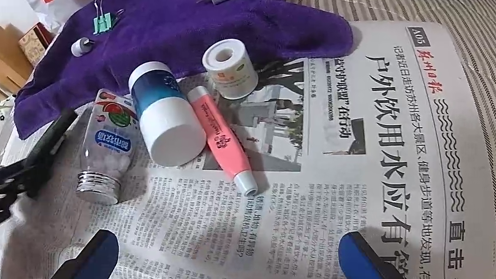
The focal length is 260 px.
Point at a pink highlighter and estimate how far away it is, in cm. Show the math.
Pixel: (224, 144)
Opposite edges: (210, 149), (234, 135)
Apparent span = sqrt((234 - 210)^2 + (149 - 135)^2) = 28 px
Real span ≈ 1.6 cm
Depth = focal length * real span / apparent span = 260 * 1.6 / 28 = 14.9 cm
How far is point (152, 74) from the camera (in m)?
0.165
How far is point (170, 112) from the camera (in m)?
0.142
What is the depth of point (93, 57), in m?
0.281
